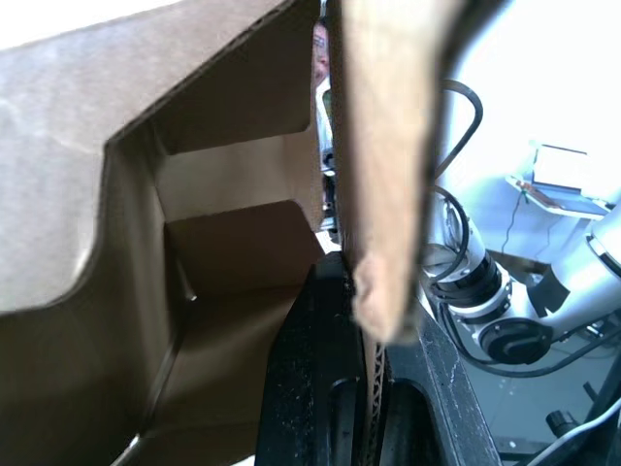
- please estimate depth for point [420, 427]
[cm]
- 6.0 cm
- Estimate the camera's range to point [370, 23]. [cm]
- 6.2 cm
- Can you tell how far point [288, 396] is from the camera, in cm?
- 6.1 cm
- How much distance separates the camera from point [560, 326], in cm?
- 35.6 cm
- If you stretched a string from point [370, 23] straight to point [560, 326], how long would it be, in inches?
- 15.4 in
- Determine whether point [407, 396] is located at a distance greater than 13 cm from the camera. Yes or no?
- no
